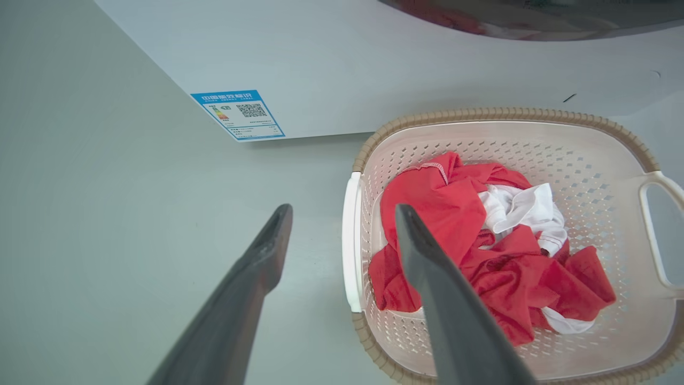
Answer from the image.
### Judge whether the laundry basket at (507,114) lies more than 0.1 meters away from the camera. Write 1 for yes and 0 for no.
1

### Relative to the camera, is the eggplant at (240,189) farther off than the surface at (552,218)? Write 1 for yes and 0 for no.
I can't answer that: there isn't an eggplant in the photo.

